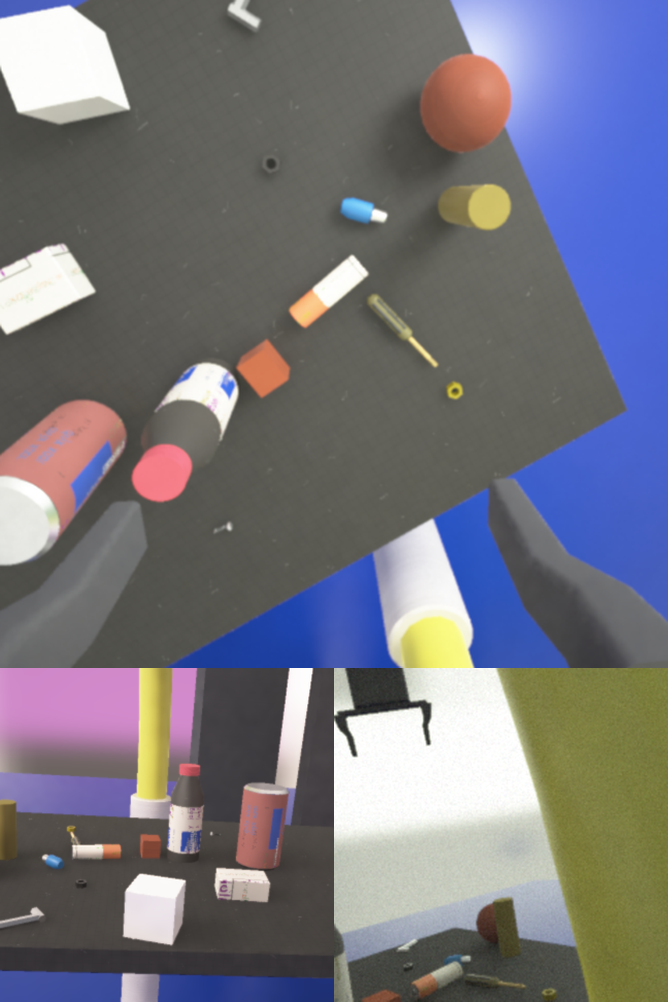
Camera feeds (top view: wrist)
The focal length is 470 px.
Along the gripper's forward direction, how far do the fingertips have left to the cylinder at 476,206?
Close to 8.9 inches.
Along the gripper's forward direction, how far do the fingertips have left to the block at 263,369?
Close to 10.7 inches.
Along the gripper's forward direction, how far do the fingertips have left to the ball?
Close to 9.6 inches.
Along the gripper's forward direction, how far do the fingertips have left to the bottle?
Close to 7.2 inches.
